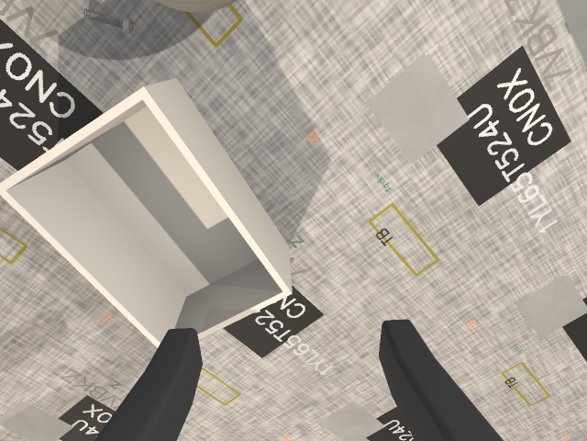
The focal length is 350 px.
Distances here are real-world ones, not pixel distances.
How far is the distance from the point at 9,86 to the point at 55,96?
0.072 ft

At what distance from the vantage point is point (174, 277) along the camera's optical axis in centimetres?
22.8

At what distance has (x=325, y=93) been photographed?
186 millimetres

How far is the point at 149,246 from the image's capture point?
218mm

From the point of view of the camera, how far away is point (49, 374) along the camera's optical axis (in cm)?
26.3

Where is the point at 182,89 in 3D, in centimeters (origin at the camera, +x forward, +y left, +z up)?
(18.1, 5.7, 6.7)

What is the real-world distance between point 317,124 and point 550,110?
0.130 meters

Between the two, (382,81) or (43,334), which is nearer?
(382,81)

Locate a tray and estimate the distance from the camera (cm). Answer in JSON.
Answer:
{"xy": [156, 216], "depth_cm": 20.9}

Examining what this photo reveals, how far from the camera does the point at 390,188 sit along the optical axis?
0.212m

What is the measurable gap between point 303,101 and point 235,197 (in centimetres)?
6.4

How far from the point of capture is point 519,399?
0.987 feet

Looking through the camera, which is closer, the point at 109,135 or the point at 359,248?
the point at 109,135

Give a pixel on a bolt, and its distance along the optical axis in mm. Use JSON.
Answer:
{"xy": [109, 19], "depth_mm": 164}

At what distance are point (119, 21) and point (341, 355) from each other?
0.824 ft

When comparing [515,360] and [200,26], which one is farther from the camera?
[515,360]

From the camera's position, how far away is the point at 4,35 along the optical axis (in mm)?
168

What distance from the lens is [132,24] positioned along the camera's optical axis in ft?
0.550

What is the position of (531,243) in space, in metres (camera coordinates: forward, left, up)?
(0.233, -0.158, -0.015)
